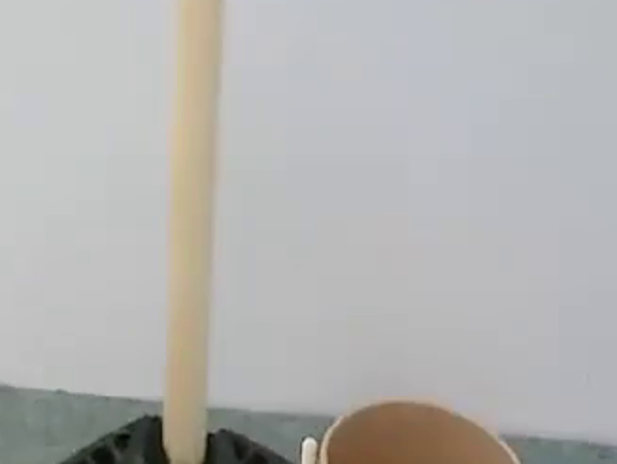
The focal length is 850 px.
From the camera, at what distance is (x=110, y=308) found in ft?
1.958

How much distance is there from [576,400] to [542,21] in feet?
0.946

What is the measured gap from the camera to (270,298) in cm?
59.6

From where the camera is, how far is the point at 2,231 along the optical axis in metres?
0.563

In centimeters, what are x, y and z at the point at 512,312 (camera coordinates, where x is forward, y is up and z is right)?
(61.1, -5.6, 14.0)

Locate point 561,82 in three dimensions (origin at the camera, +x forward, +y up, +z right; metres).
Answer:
(0.531, 0.088, 0.148)

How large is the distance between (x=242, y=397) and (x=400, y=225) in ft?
0.590

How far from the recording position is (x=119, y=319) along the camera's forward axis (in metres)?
0.602

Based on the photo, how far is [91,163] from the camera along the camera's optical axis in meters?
0.542

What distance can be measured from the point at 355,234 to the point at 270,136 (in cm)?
9.1

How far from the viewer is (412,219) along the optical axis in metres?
0.572

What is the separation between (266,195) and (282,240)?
3.6 cm

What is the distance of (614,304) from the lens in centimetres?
61.2

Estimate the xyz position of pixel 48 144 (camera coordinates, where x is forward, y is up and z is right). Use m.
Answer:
(0.534, 0.056, -0.166)

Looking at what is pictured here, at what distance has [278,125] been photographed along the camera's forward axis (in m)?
0.534

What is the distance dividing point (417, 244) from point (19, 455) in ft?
0.972

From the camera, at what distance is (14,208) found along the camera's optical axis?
55.6cm

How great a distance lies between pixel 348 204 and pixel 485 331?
0.143 meters
